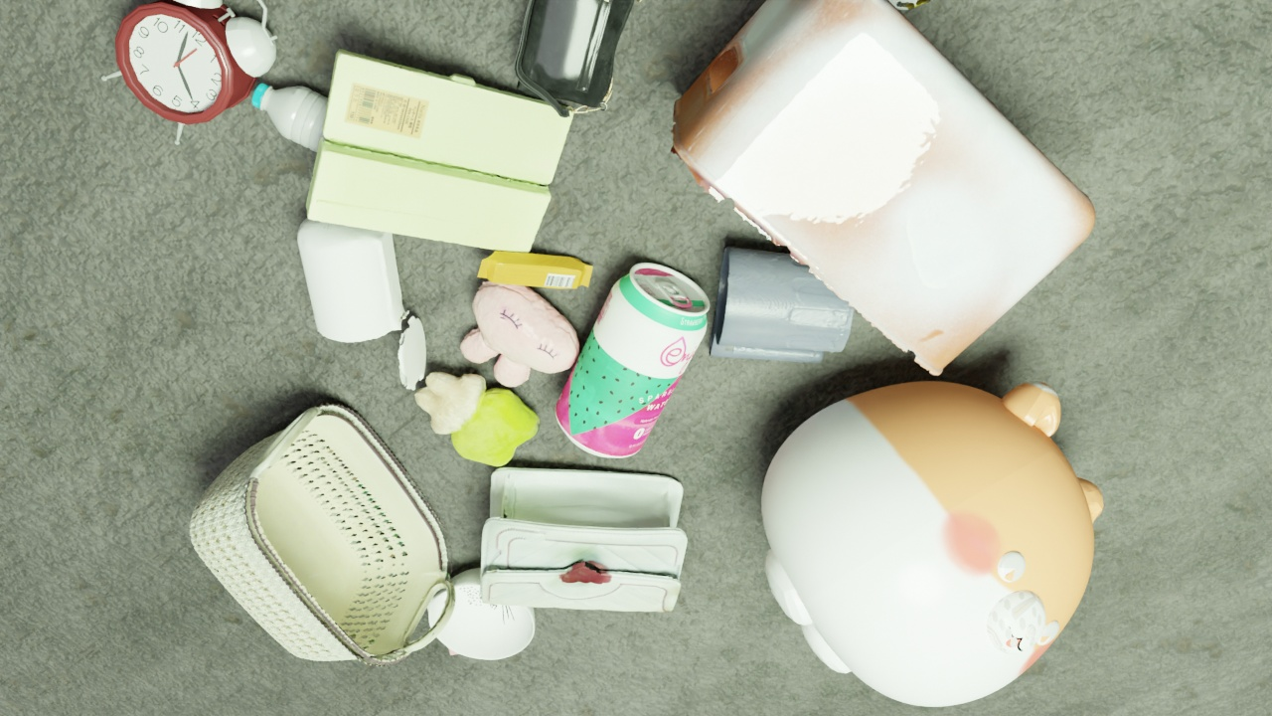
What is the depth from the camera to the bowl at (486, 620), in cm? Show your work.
Opposite edges: (427, 614), (534, 614)
True span across the view ≈ 11.7 cm
Span in pixels = 534 − 427 = 107 px
Focal length ≈ 910 px
Distance from the camera = focal length × true span ÷ span in pixels = 910 × 11.7 ÷ 107 = 99.5 cm
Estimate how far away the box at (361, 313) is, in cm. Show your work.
Opposite edges: (353, 228), (409, 390)
True span across the view ≈ 15.0 cm
Span in pixels = √((409 − 353)² + (390 − 228)²) = 171 px
Distance from the camera = focal length × true span ÷ span in pixels = 910 × 15.0 ÷ 171 = 79.8 cm
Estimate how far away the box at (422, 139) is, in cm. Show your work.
Opposite edges: (323, 127), (556, 173)
True span across the view ≈ 18.7 cm
Span in pixels = √((556 − 323)² + (173 − 127)²) = 237 px
Distance from the camera = focal length × true span ÷ span in pixels = 910 × 18.7 ÷ 237 = 71.8 cm
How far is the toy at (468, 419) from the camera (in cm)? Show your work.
Opposite edges: (427, 374), (514, 454)
True span across the view ≈ 11.2 cm
Span in pixels = √((514 − 427)² + (454 − 374)²) = 118 px
Distance from the camera = focal length × true span ÷ span in pixels = 910 × 11.2 ÷ 118 = 86.4 cm
